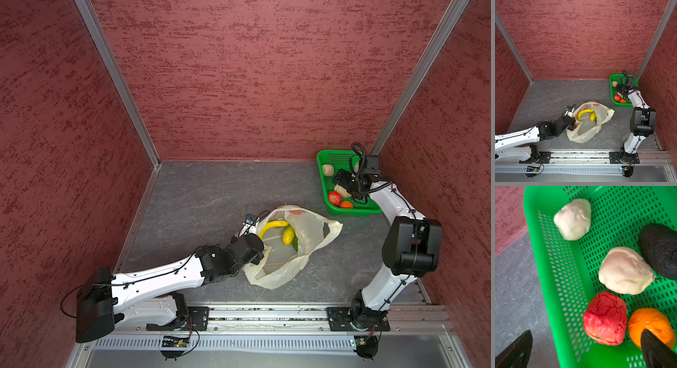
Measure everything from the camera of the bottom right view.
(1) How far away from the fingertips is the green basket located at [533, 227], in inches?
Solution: about 7 inches
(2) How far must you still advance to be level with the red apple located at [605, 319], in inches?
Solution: about 2 inches
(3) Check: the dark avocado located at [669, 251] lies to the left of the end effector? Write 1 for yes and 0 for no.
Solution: 0
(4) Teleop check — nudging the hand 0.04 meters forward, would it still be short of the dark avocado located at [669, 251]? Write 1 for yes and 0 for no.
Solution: 1
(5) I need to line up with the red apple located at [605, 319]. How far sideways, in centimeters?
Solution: right 3 centimeters
